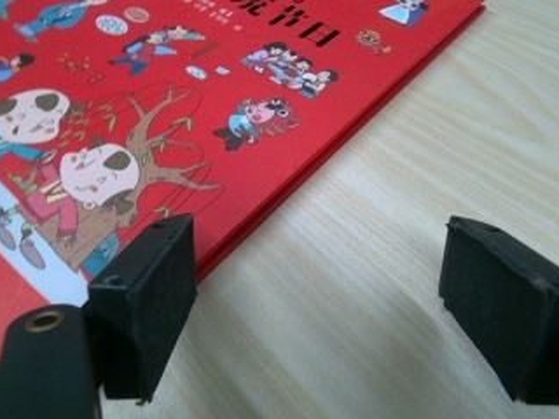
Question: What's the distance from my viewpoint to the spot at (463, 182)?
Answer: 5.3 inches

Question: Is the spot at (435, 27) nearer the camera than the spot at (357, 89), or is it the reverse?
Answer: the spot at (357, 89)

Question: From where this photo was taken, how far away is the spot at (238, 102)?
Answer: 5.4 inches

